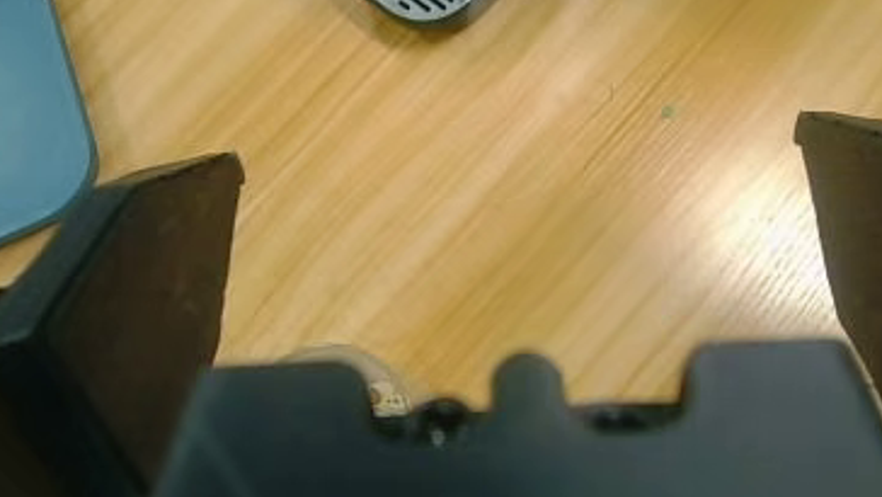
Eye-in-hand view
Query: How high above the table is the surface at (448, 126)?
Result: 0.0 cm
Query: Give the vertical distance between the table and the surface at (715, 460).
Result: 30.4 cm
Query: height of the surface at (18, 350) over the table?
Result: 28.8 cm
